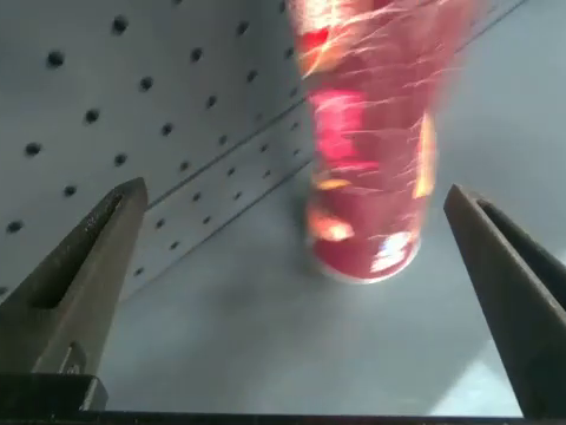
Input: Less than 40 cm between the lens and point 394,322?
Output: yes
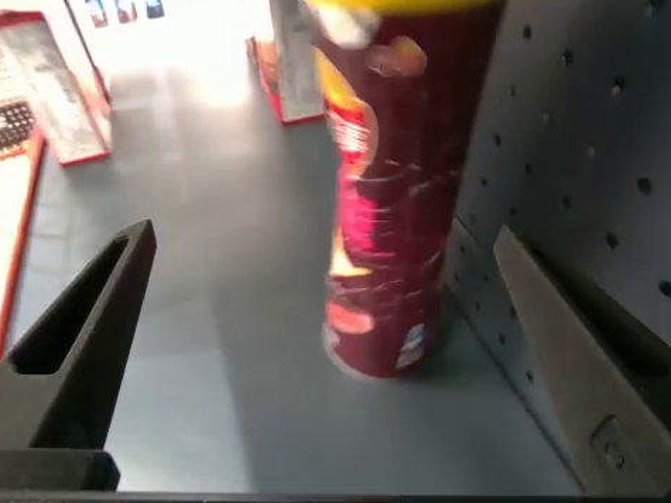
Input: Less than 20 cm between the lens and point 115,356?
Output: yes
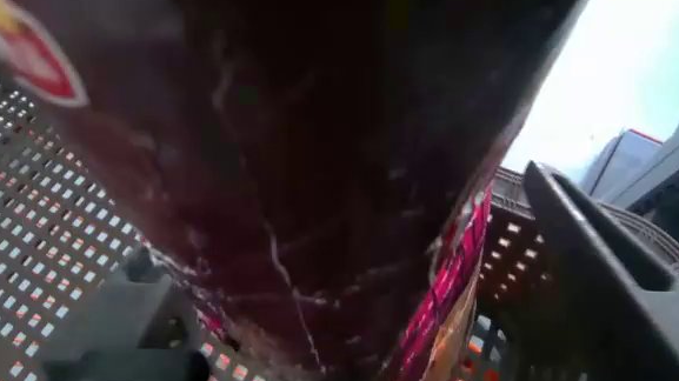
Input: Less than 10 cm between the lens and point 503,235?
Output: no
